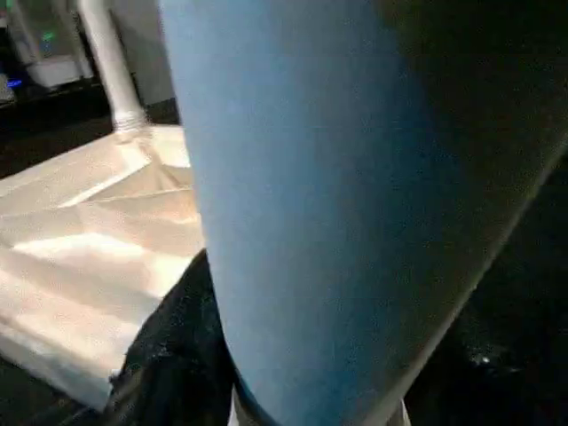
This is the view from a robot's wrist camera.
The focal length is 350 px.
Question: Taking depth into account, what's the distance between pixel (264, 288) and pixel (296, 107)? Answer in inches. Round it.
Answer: 1 inch.

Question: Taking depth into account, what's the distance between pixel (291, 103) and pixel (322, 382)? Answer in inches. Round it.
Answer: 2 inches.

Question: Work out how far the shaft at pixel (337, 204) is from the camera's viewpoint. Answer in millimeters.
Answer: 43 millimeters.

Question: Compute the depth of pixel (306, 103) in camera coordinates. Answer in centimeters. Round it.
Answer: 4 centimeters.

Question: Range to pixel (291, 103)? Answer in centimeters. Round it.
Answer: 4 centimeters.

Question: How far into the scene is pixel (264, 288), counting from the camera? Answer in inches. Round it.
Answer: 2 inches.

